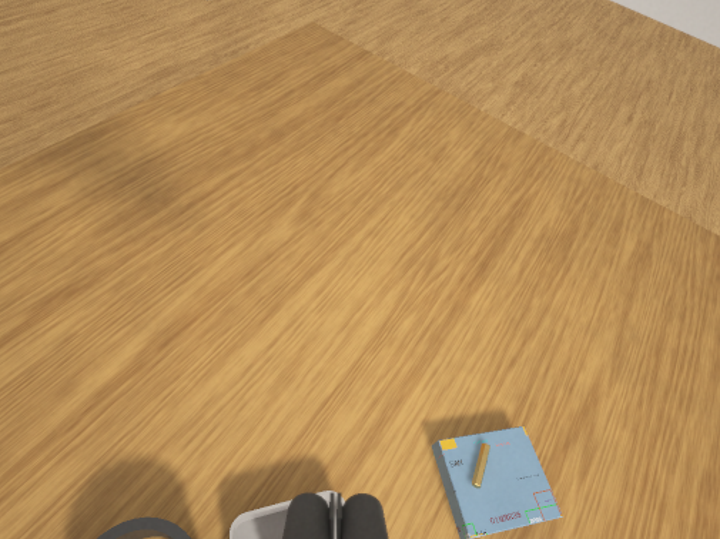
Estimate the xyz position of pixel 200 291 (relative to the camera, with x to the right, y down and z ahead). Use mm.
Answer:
(-187, 27, 502)

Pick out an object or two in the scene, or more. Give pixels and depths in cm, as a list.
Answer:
- box [502, 482]: 42.3 cm

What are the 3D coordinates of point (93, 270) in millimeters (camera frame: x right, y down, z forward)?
(-307, 2, 488)

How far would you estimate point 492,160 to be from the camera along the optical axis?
2.583 feet

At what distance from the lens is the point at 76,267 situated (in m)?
0.48

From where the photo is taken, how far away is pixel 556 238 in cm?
69.6

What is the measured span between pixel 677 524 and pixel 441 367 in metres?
0.28

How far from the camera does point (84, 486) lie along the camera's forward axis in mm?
358

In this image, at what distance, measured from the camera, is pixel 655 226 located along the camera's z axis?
0.77 m

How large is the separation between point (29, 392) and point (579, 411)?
583 millimetres

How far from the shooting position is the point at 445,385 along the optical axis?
1.633 feet

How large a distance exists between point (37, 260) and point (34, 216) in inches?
2.77

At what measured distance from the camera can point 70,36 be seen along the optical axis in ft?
6.34

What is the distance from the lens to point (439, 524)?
1.334 ft
